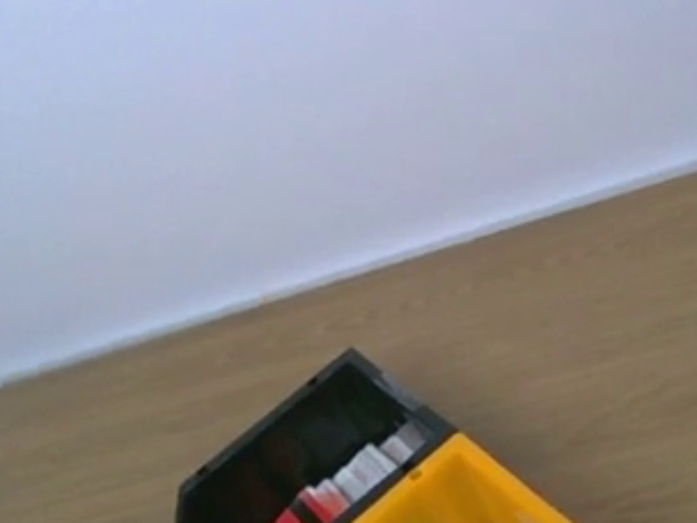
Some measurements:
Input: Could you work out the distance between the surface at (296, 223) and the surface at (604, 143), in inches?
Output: approx. 10.5 inches
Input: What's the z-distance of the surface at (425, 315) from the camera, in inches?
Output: approx. 27.8 inches
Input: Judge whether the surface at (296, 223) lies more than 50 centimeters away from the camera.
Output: yes
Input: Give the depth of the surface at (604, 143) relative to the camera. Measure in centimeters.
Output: approx. 72.0 centimeters
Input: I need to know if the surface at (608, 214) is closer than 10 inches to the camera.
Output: no
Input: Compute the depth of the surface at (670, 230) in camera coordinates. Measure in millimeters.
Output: approx. 659 millimeters
